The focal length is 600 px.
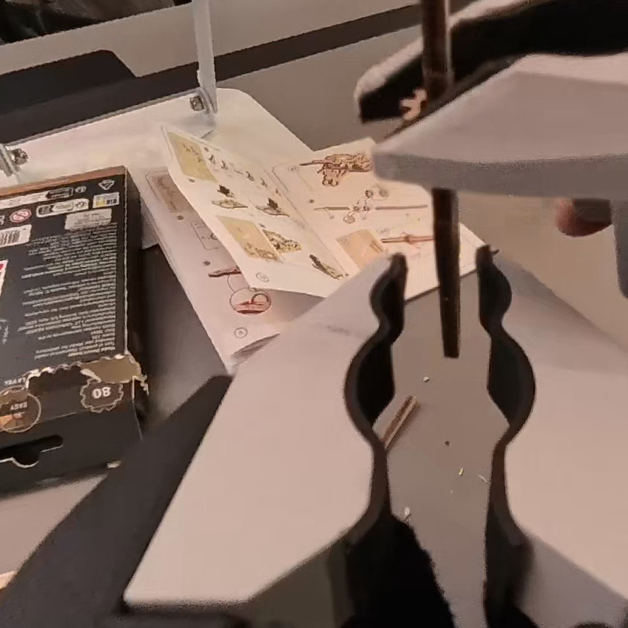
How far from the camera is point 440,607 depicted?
9.05 inches

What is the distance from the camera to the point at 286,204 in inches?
16.09

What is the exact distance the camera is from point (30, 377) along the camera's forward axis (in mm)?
308

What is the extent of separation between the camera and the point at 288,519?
74mm

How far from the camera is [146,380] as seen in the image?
332 millimetres

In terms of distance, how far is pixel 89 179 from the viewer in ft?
1.35

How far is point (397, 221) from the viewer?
15.45 inches

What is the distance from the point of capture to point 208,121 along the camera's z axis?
19.46 inches

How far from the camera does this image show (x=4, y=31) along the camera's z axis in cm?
197.7
